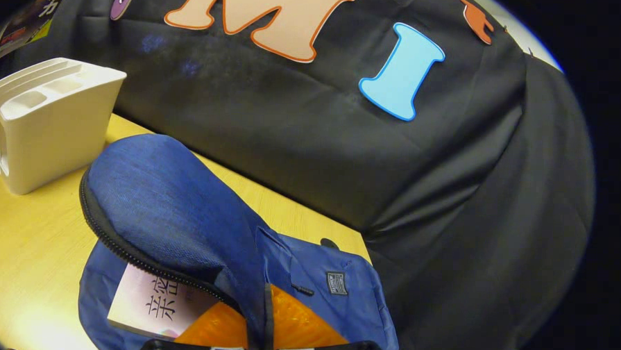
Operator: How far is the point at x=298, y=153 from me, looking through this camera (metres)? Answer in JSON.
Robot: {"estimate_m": 0.527}
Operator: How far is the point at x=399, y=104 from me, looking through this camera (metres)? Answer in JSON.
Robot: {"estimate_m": 0.487}
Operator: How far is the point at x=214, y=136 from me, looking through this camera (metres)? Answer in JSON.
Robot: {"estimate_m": 0.502}
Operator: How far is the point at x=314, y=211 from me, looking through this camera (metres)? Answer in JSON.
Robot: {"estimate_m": 0.593}
